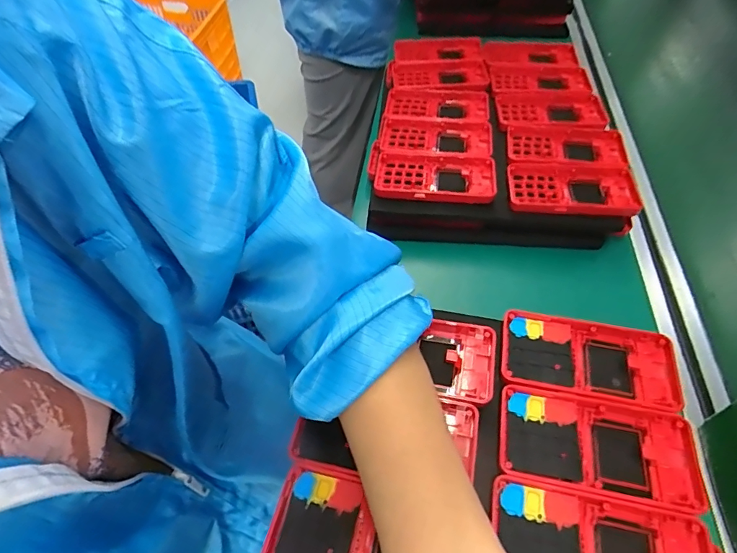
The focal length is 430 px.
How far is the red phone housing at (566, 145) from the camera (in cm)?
46.7
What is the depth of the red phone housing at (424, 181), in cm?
44.8
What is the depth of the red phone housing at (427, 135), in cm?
48.6
